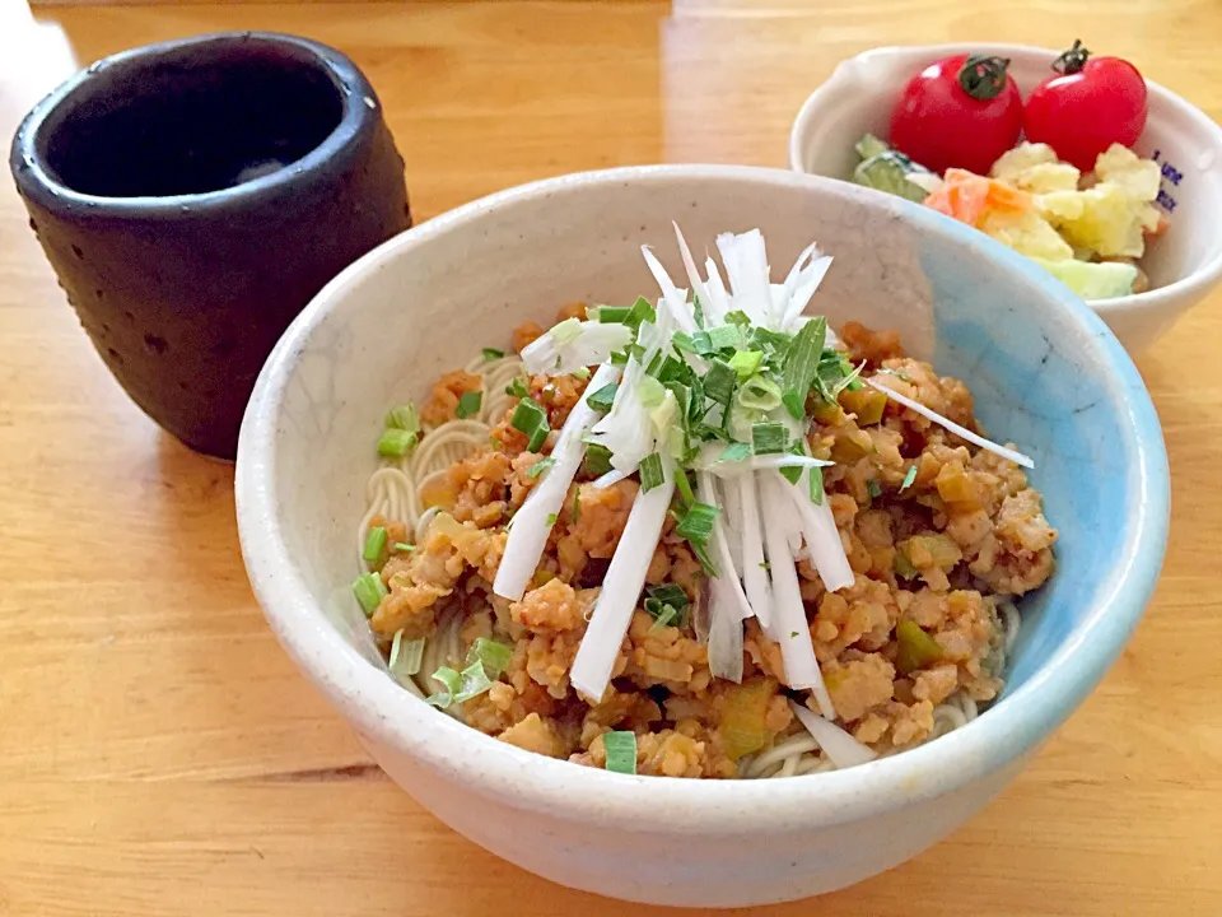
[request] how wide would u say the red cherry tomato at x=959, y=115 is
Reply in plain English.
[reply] 1.1 inches, roughly.
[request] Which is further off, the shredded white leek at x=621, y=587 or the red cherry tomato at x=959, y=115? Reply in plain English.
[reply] The red cherry tomato is further away.
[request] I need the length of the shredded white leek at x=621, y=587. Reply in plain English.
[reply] It measures roughly 1.5 inches.
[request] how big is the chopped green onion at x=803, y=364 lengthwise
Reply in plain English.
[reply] Best guess, 0.6 inches.
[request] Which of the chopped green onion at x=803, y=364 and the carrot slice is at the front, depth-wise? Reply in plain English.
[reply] That's the chopped green onion.
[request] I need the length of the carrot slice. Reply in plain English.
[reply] It's about 0.9 inches long.
